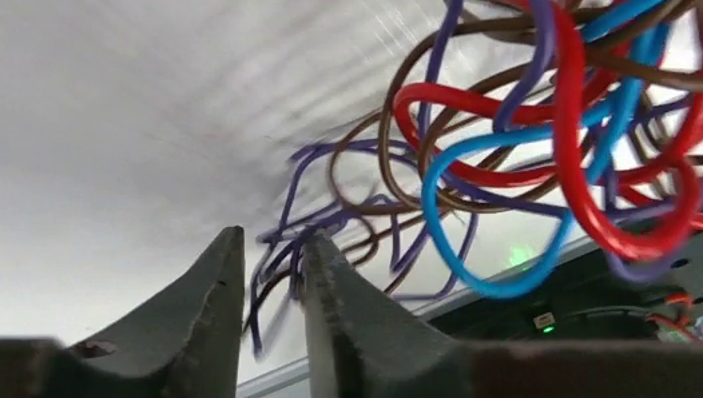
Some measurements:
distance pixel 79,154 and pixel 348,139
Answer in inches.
2.7 in

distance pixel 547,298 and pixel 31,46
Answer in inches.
7.8 in

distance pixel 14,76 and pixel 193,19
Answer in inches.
1.7 in

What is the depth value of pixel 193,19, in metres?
0.117 m

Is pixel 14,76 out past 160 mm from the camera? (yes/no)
no

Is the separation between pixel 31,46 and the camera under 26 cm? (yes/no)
yes

